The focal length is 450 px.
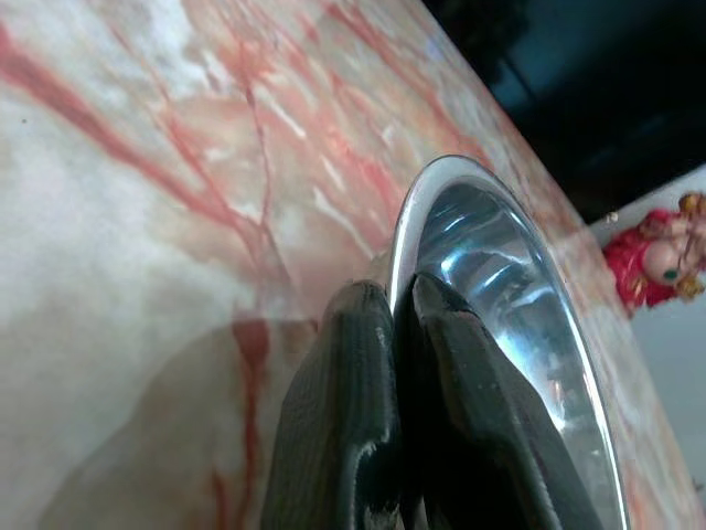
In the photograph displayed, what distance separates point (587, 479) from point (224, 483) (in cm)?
15.1

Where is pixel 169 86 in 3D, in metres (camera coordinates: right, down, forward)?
(-0.076, -0.073, 0.178)

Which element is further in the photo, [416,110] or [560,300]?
[416,110]

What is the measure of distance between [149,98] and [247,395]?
116mm

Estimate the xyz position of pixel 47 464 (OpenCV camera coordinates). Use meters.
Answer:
(-0.063, 0.039, 0.090)

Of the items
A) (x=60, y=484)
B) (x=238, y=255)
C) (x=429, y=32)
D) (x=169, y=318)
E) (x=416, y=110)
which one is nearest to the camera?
(x=60, y=484)

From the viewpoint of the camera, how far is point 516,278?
0.19 meters

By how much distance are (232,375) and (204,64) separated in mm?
146

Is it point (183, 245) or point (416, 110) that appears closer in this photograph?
point (183, 245)

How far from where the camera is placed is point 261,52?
243mm

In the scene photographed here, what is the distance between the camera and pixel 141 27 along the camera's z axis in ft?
0.60

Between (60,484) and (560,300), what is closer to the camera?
(60,484)

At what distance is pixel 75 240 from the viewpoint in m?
0.12

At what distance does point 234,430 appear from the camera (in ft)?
0.41

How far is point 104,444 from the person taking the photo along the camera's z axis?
9.9cm

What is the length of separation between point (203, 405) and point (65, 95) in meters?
0.11

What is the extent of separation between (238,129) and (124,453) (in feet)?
0.46

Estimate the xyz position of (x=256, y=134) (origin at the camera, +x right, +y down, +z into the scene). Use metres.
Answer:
(-0.046, -0.061, 0.204)

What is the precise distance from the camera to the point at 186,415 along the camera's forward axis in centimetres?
11.6

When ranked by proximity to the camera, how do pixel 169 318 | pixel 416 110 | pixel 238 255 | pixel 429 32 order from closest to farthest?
pixel 169 318 < pixel 238 255 < pixel 416 110 < pixel 429 32

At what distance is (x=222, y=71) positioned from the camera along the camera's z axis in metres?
0.21

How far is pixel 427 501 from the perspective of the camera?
6.7 cm
